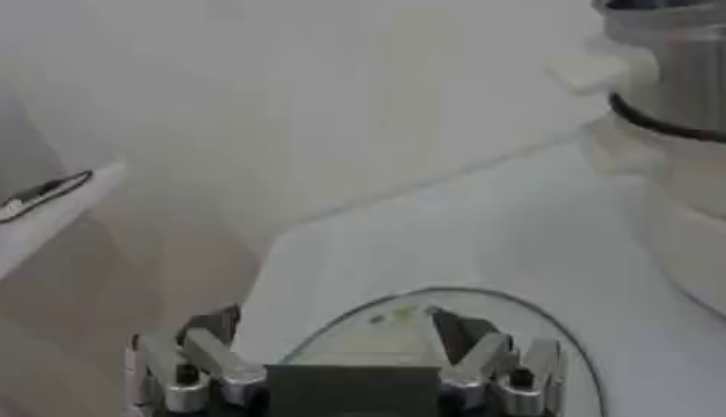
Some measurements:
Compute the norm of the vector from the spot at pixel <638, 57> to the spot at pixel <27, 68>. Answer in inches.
The distance is about 31.0 inches.
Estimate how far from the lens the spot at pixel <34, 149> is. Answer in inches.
The depth is 30.5 inches.
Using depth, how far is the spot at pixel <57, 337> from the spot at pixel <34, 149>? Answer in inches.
16.2 inches or so.
